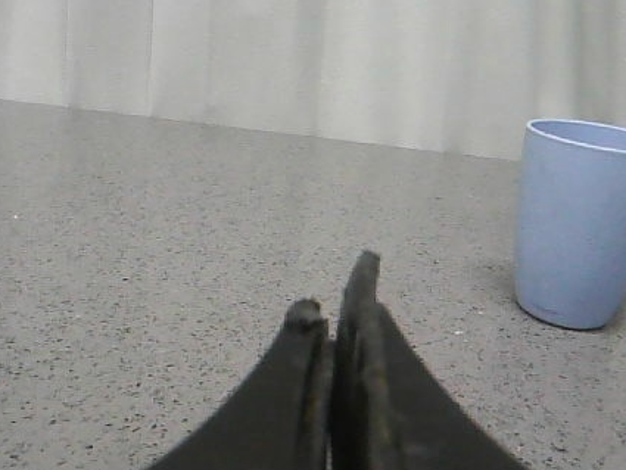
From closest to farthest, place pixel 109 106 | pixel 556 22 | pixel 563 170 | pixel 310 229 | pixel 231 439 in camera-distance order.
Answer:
pixel 231 439 → pixel 563 170 → pixel 310 229 → pixel 556 22 → pixel 109 106

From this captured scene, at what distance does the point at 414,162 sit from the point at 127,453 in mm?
515

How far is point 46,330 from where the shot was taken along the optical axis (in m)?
0.347

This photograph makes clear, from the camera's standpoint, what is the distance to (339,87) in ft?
2.542

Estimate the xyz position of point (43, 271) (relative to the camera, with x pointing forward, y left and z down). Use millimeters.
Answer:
(407, 147, 20)

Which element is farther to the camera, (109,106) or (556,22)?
(109,106)

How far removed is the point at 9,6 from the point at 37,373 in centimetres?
57.5

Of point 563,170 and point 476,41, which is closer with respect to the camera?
point 563,170

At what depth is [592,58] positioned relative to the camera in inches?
29.08

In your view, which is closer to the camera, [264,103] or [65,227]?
[65,227]

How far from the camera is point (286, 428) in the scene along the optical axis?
0.249ft

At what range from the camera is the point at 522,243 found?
40.3cm

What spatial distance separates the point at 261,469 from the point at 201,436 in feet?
0.034

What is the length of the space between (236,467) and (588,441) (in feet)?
0.890

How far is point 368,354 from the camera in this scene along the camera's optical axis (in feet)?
0.310

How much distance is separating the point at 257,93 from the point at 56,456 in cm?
56.6

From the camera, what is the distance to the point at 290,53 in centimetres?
76.4

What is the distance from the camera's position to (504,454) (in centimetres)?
7.4

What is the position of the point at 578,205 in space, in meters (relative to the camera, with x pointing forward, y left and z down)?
(0.367, -0.136, -0.015)

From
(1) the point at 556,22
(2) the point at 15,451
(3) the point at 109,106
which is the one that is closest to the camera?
(2) the point at 15,451

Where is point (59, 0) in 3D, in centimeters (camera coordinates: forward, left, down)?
(75.7, 26.4, -24.5)

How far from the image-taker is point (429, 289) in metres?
0.434

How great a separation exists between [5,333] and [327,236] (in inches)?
8.89
